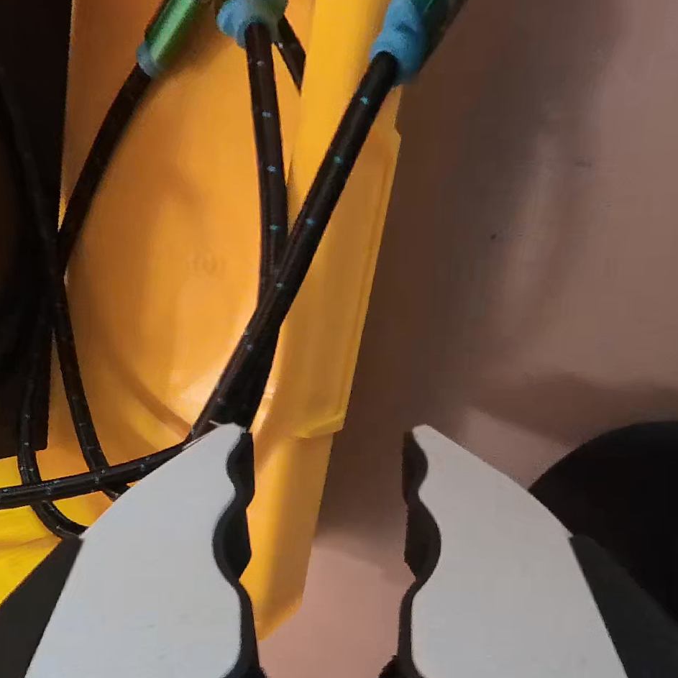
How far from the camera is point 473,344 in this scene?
0.181 metres

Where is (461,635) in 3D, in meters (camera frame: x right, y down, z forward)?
(0.016, 0.039, 0.069)

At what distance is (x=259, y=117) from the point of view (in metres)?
0.156

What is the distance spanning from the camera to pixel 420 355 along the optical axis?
18.8cm

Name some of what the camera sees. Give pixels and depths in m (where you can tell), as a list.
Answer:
- yellow bin (356, 262): 0.162 m
- HDMI cables (260, 205)

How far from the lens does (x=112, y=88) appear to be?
0.246 metres

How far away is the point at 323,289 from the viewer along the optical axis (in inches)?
5.95

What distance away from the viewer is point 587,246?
0.169m

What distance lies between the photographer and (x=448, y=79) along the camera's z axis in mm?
189

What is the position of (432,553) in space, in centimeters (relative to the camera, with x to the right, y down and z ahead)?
(1.5, 3.5, 8.7)

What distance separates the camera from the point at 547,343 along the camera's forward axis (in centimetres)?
17.1
